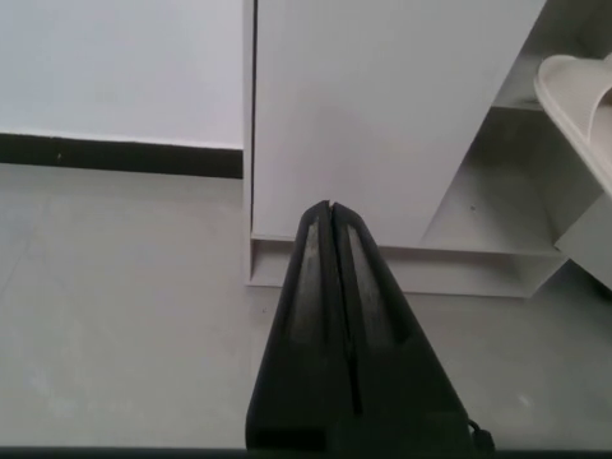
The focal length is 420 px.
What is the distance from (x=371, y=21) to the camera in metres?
0.410

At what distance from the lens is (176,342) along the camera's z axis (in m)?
0.685

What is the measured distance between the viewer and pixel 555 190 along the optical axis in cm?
74.5

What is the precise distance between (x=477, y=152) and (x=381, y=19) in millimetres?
510

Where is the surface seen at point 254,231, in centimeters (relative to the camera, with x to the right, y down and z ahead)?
(-8.2, 0.3, 63.6)

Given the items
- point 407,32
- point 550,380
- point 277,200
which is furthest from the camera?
point 550,380

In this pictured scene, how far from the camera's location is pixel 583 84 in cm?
41.4

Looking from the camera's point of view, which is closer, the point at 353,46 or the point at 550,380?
the point at 353,46

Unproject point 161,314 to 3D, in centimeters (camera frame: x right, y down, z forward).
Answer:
(-25.5, 14.9, 71.2)

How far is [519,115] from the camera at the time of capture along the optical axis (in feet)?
2.694

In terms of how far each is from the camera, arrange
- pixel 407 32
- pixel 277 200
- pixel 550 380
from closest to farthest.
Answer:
pixel 407 32, pixel 277 200, pixel 550 380

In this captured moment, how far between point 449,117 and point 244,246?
1.182 feet

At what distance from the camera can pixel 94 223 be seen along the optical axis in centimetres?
80.5

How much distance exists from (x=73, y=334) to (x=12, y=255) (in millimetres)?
214

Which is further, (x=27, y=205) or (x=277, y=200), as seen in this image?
(x=27, y=205)

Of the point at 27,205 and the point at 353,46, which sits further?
the point at 27,205

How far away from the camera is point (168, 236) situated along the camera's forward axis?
809 millimetres

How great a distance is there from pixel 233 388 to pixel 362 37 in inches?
20.98

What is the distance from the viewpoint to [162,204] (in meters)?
0.853

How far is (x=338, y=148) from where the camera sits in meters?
0.526

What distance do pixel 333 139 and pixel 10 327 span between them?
0.609 meters

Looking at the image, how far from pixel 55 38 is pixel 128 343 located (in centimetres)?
53.5

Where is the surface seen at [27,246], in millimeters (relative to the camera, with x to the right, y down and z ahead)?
(-525, 33, 756)
